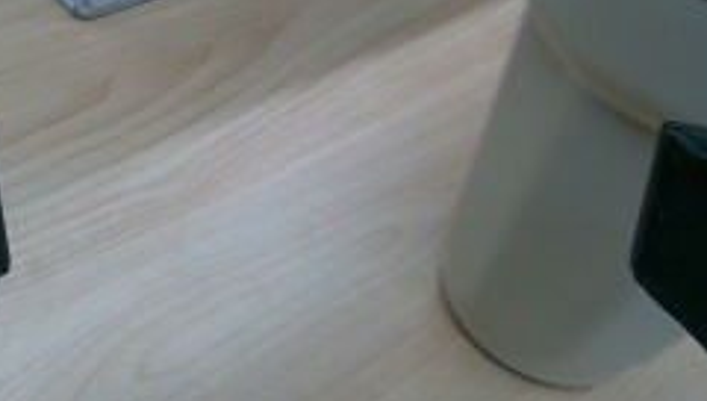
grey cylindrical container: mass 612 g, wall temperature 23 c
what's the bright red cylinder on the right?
it's not red, it's a plain grey cylinder, maybe a cup or tumbler
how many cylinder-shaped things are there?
there's just one.
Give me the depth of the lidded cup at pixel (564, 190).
15.8 cm
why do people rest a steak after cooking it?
so the juices stay in the meat
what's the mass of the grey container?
the grey container's mass is 612 g.
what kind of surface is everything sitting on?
it's a light surface with a wood grain pattern.
